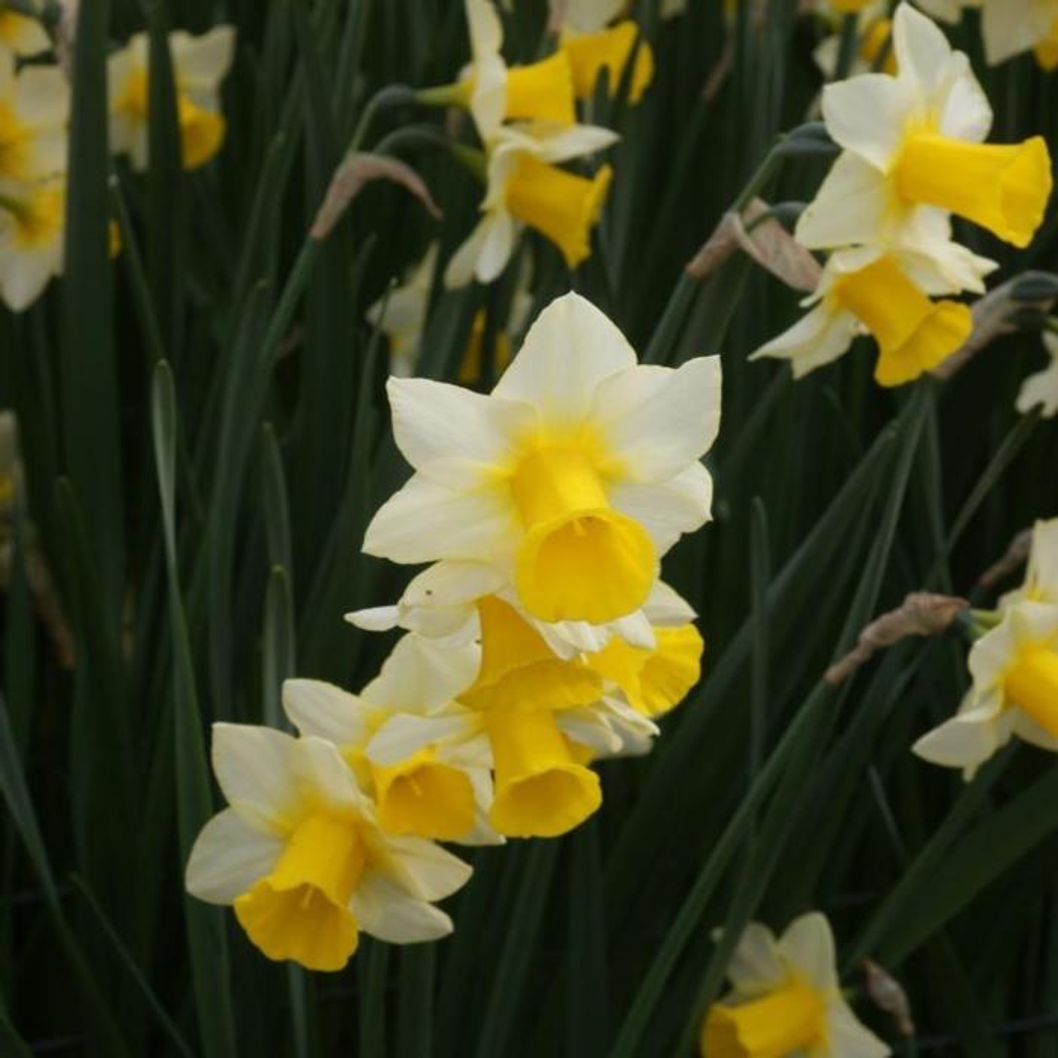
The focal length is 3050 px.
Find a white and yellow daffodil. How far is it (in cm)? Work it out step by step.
Location: (558, 469)
Edges: (368, 529), (718, 417)
Span in the image = √((718 - 368)² + (529 - 417)²) = 367 px
Physical span ≈ 6.3 cm
Distance = focal length · physical span / span in the image = 3050 · 6.3 / 367 = 52.4 cm
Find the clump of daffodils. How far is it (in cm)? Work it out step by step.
Location: (482, 647)
Edges: (278, 955), (705, 357)
Span in the image = √((705 - 278)² + (955 - 357)²) = 735 px
Physical span ≈ 12.8 cm
Distance = focal length · physical span / span in the image = 3050 · 12.8 / 735 = 53.1 cm
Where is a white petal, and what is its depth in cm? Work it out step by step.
Location: (440, 525)
Edges: (368, 528), (516, 522)
Span in the image = √((516 - 368)² + (528 - 522)²) = 148 px
Physical span ≈ 2.5 cm
Distance = focal length · physical span / span in the image = 3050 · 2.5 / 148 = 51.5 cm
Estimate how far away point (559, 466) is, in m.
0.525
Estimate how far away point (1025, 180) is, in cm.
66.6
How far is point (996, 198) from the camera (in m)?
0.652
